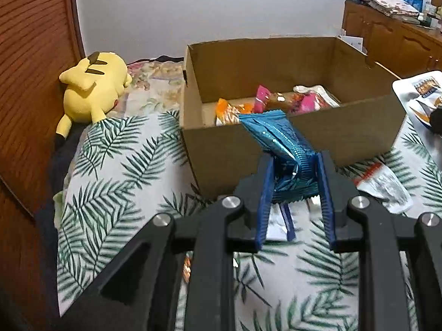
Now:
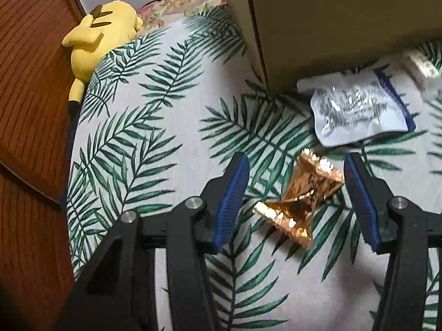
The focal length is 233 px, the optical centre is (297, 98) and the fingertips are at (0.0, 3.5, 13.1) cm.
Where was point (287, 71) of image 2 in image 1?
[214, 186]
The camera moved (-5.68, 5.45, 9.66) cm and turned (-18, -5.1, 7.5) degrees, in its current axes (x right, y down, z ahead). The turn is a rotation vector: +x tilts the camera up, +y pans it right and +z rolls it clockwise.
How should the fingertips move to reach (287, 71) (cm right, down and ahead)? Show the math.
In image 1: (214, 186)
Lens distortion: too large to triangulate
Depth by eye ≈ 17.3 cm
Right of the camera = (x − centre x) × depth ÷ focal length = (287 − 297) × 17.3 ÷ 233 = -0.7 cm
Down from the camera = (y − centre y) × depth ÷ focal length = (71 − 98) × 17.3 ÷ 233 = -2.0 cm
Offset = (right, down, depth) − fingertips = (-0.7, -2.0, 17.3) − (0.0, 3.5, 13.1) = (-0.7, -5.5, 4.2) cm
Between the fingers? no
